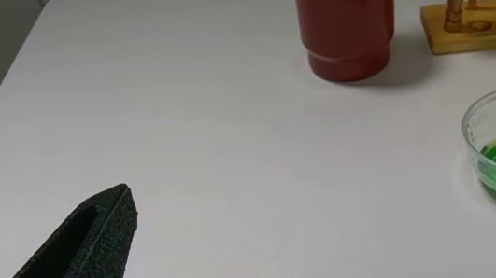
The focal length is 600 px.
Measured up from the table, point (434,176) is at zero inches.
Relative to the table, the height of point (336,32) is two inches.
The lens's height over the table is eleven inches.
